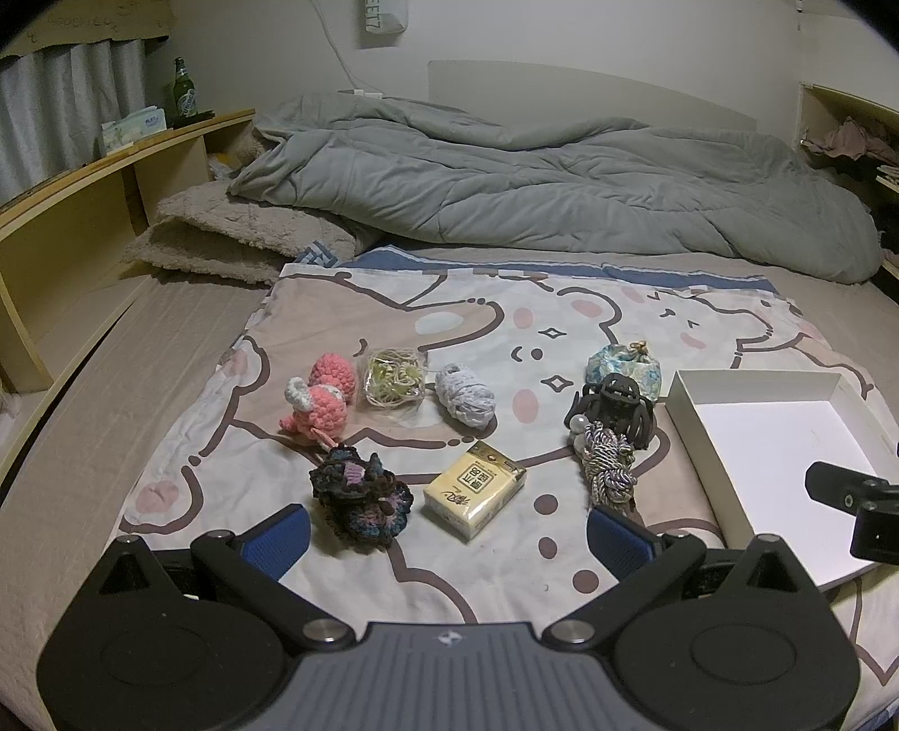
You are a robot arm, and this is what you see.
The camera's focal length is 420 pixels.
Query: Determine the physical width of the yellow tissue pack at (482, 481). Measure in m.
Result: 0.076 m.
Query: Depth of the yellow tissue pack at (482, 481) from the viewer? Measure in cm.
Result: 34.7 cm.
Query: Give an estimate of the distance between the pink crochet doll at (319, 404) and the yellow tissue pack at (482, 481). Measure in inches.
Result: 6.5 in.
